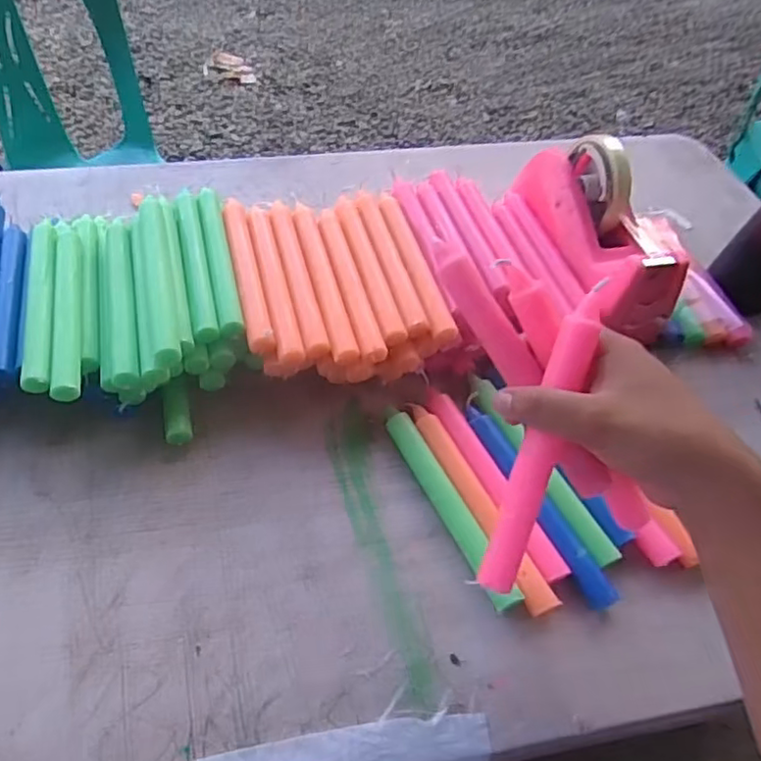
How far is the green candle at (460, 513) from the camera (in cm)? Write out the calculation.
Edges: (390, 411), (511, 607)
Physical size ≈ 16.4 cm
Apparent size = √((511 - 390)² + (607 - 411)²) = 230 px
Focal length ≈ 630 px
Depth = focal length × physical size / apparent size = 630 × 16.4 / 230 = 44.9 cm
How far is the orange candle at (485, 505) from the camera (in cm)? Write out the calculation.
Edges: (413, 403), (547, 613)
Physical size ≈ 17.6 cm
Apparent size = √((547 - 413)² + (613 - 403)²) = 249 px
Depth = focal length × physical size / apparent size = 630 × 17.6 / 249 = 44.5 cm
